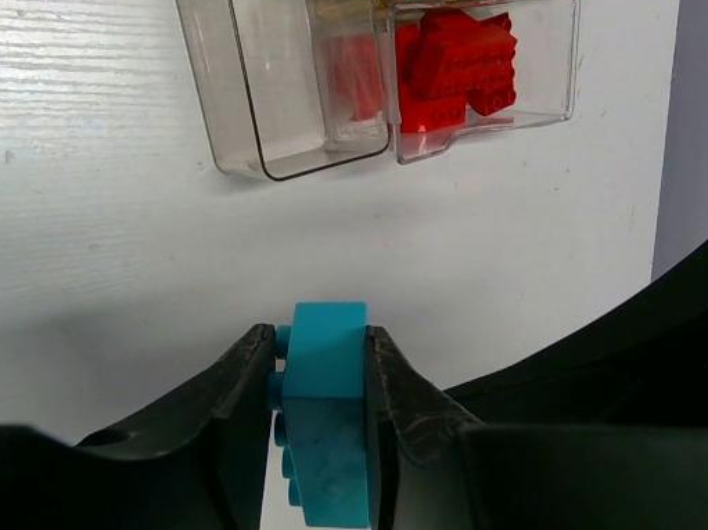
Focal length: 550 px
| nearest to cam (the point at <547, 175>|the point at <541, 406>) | point at <541, 406> |
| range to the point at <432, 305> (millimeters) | 421 |
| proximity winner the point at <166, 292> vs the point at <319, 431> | point at <319, 431> |
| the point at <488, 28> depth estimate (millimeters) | 343 |
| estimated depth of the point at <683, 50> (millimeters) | 607 |
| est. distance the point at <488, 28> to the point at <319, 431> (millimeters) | 298 |
